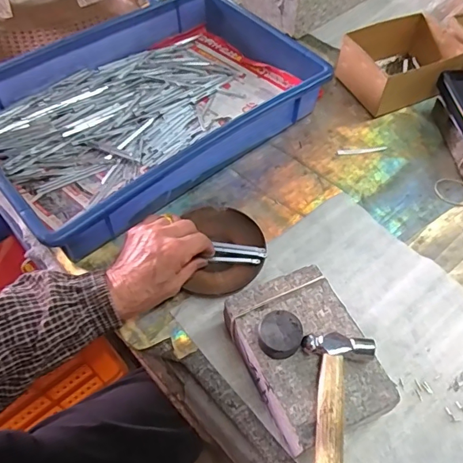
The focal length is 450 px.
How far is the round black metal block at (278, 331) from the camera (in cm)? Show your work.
Opposite edges: (280, 309), (280, 360)
Physical span ≈ 4.5 cm
Span in pixels = 360 − 309 = 51 px
Depth = focal length × physical span / span in pixels = 450 × 4.5 / 51 = 39.7 cm
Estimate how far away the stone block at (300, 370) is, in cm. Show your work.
Opposite edges: (273, 279), (348, 431)
Physical span ≈ 16.2 cm
Span in pixels = √((348 − 273)² + (431 − 279)²) = 169 px
Depth = focal length × physical span / span in pixels = 450 × 16.2 / 169 = 43.1 cm
